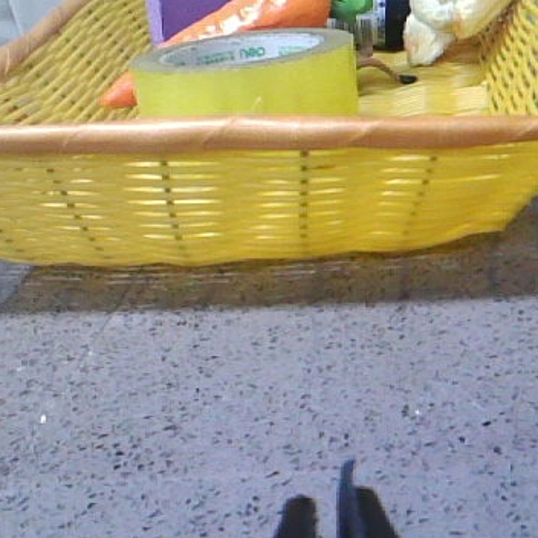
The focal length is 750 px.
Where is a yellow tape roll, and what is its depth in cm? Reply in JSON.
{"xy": [248, 74], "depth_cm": 32.6}
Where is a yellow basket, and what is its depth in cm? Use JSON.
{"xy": [219, 188], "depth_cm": 25.6}
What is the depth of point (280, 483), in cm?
20.1
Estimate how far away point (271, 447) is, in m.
0.214
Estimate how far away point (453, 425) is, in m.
0.214
